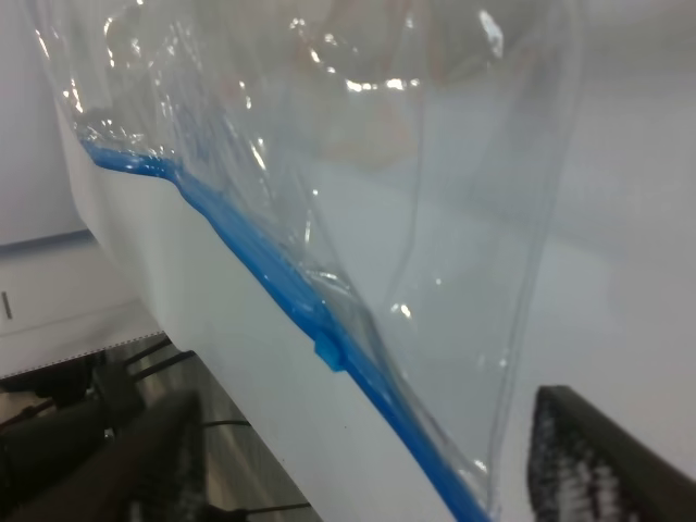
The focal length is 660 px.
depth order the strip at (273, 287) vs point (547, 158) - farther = The strip at (273, 287)
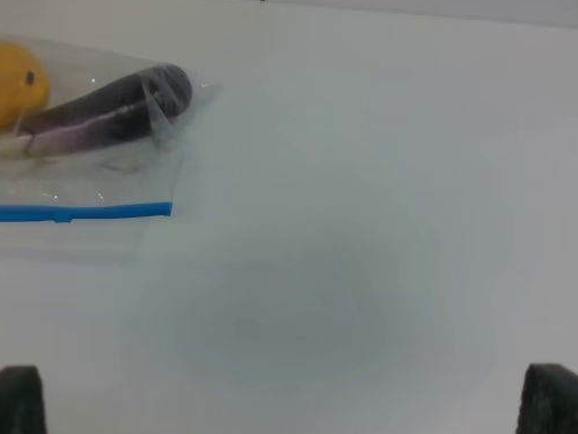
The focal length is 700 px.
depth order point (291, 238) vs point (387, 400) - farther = Point (291, 238)
